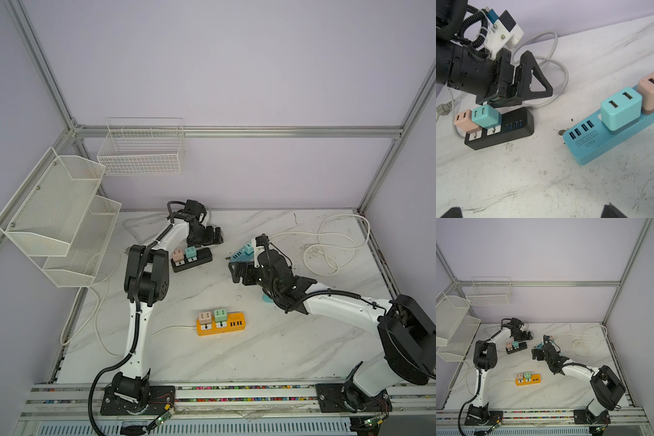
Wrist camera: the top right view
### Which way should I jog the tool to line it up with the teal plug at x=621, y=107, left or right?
Right

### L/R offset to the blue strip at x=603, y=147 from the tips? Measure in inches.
Right: 4.3 in

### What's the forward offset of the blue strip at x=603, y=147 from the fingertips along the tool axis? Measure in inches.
Around 4.6 in

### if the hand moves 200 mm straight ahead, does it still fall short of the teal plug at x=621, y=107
No

